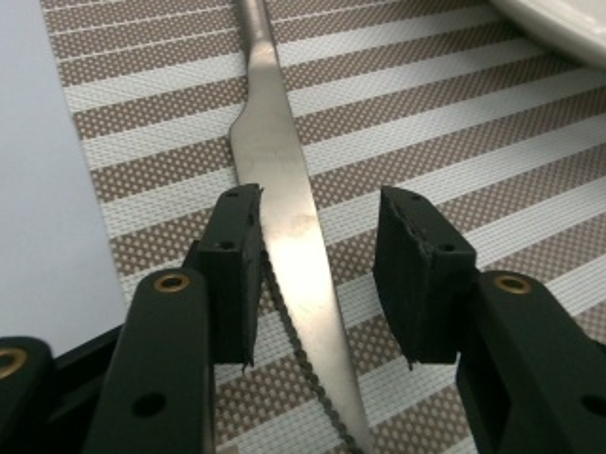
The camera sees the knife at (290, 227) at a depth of 11 cm.
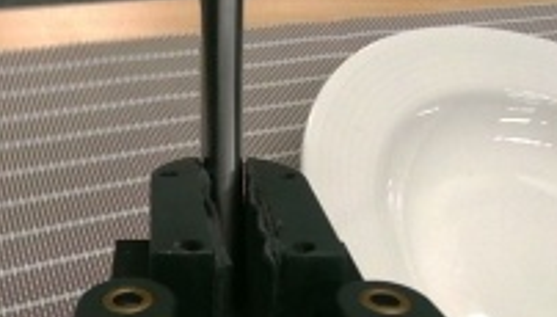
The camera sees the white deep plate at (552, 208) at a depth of 25 cm.
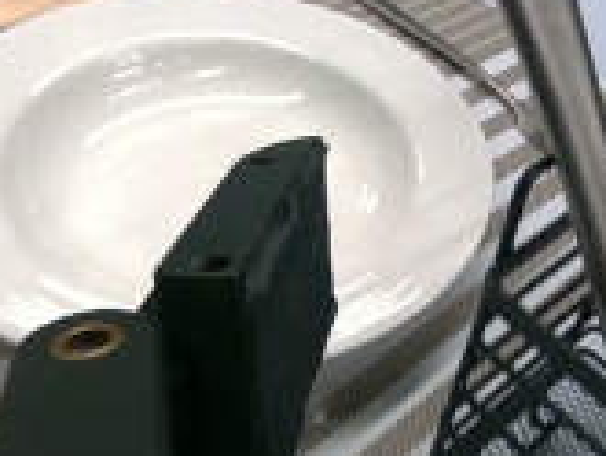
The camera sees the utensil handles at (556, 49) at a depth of 13 cm.
